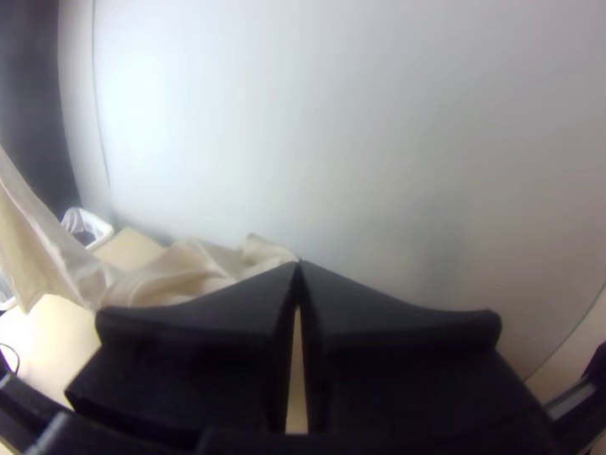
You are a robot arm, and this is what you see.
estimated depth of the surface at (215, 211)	84 centimetres.
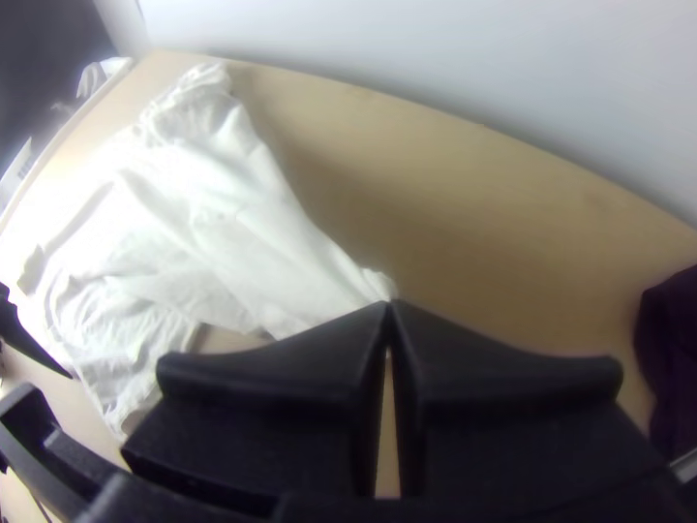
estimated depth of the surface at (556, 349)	22 centimetres.
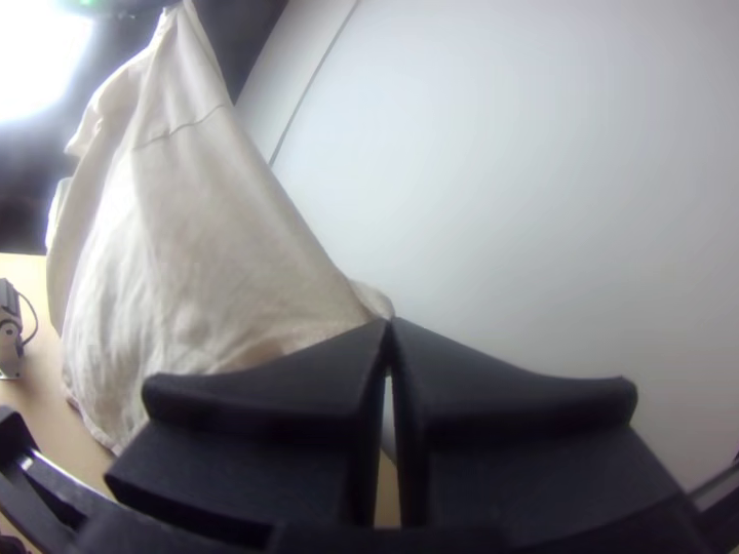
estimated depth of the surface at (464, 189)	68 centimetres.
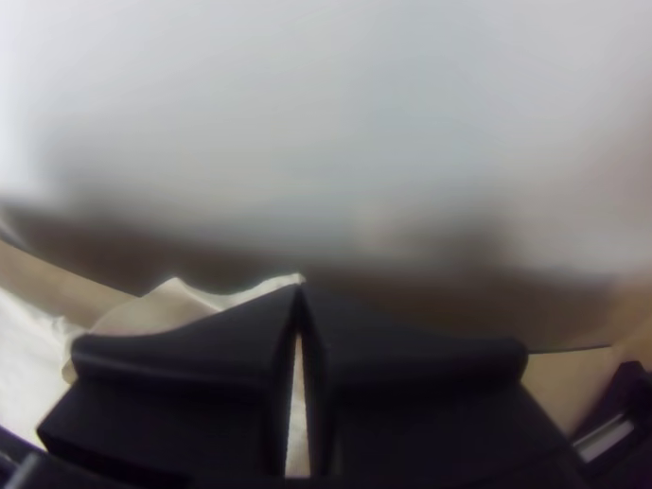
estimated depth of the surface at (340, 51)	17 centimetres.
